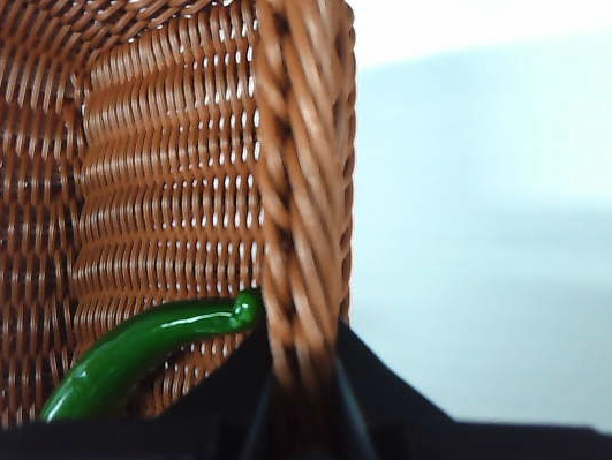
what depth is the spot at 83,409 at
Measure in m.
around 0.171 m
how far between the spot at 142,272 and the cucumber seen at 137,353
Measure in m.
around 0.052 m
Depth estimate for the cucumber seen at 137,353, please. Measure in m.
around 0.173 m
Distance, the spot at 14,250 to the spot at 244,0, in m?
around 0.153 m
